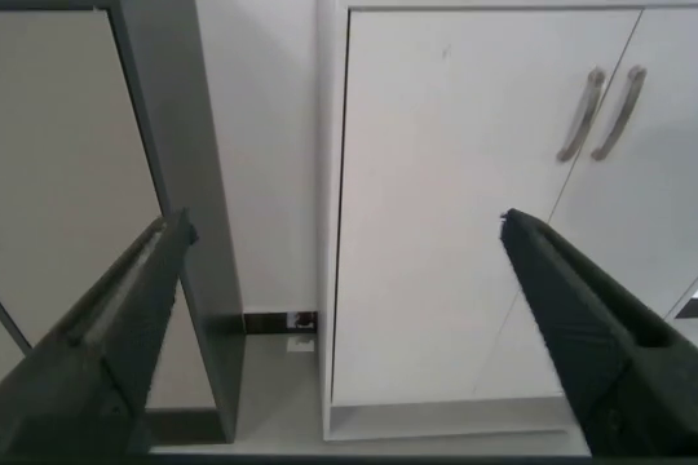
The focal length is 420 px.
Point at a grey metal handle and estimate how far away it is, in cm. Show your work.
Pixel: (596, 76)
Edges: (566, 160), (601, 70)
Apparent size = √((601 − 566)² + (160 − 70)²) = 97 px
Physical size ≈ 6.9 cm
Distance = focal length × physical size ÷ apparent size = 420 × 6.9 ÷ 97 = 29.9 cm
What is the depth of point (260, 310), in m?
0.733
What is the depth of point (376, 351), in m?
0.502
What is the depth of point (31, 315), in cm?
42.6
